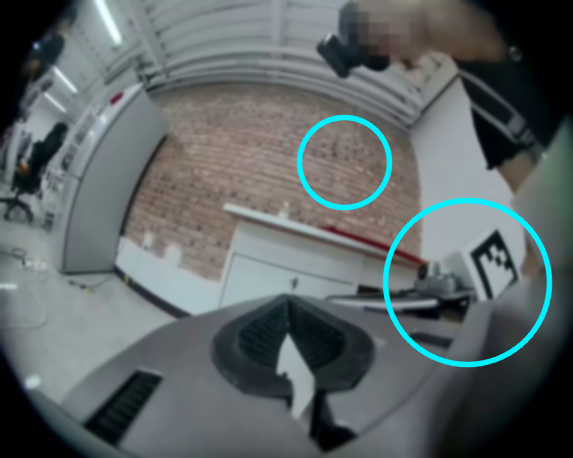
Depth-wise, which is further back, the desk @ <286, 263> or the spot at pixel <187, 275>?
spot at pixel <187, 275>
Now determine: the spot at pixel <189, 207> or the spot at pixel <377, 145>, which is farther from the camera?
spot at pixel <377, 145>
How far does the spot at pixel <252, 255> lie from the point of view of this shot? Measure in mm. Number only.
300
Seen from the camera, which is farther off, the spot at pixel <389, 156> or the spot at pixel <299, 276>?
spot at pixel <389, 156>
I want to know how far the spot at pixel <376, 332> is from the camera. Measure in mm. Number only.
48
